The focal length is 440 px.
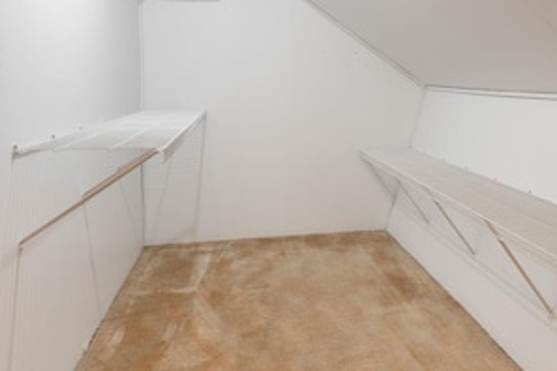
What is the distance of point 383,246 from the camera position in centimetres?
309

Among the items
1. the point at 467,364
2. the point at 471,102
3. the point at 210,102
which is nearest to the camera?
the point at 467,364

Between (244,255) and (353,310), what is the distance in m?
0.90

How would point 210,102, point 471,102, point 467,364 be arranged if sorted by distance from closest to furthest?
point 467,364, point 471,102, point 210,102

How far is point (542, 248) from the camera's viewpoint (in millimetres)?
1203

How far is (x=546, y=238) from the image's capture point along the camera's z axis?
1.29 metres

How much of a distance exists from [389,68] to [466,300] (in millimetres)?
1564

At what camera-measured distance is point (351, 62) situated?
2929mm

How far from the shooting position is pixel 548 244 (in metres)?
1.24

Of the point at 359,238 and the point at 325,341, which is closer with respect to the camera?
the point at 325,341

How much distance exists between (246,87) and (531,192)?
1.85 meters

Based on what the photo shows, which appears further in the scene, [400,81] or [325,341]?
[400,81]

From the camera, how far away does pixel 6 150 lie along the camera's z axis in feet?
4.34

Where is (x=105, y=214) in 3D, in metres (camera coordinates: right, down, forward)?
(-0.78, 0.10, 2.33)

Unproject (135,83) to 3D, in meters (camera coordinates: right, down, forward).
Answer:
(-0.81, -0.64, 2.74)

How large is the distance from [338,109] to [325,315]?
1.36 meters

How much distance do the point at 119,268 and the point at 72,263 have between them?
695mm

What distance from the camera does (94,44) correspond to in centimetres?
197

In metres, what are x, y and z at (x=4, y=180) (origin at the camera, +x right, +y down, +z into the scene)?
(-0.70, -0.04, 1.33)

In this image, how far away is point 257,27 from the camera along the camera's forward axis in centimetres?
281

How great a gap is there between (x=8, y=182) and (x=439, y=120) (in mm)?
2255

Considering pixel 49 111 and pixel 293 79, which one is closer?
pixel 49 111

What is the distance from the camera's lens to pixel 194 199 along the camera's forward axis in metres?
3.13
